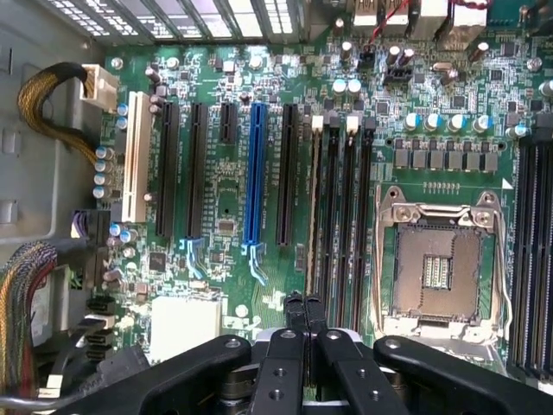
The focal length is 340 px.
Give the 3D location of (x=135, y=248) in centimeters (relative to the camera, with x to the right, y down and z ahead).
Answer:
(-9.8, 2.6, 23.7)

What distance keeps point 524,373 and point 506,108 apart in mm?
155

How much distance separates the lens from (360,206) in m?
0.213

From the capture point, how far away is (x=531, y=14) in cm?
19.9

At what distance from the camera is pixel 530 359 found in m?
0.198

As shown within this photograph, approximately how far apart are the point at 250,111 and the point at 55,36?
5.02 inches

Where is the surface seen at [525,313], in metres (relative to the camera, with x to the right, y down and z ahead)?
(0.148, 0.060, 0.199)

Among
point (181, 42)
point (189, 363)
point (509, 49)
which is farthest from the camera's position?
point (181, 42)

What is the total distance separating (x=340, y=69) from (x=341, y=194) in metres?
0.081

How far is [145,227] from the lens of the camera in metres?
0.236

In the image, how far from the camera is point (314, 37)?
0.725 ft

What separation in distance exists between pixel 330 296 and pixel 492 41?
186 millimetres

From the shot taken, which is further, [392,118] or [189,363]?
[392,118]

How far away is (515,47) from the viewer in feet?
0.669

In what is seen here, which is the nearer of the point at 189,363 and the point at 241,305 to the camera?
the point at 189,363

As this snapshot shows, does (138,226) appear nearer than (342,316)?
No

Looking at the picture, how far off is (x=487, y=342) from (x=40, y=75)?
290mm

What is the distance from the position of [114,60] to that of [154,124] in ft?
0.180

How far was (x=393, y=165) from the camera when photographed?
21.3 cm

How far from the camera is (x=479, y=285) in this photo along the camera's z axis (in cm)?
20.4

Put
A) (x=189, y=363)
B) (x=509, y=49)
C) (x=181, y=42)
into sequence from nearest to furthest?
(x=189, y=363), (x=509, y=49), (x=181, y=42)

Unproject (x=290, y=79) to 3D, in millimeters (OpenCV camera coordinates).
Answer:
(10, -86, 223)

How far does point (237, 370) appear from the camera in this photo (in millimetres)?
98
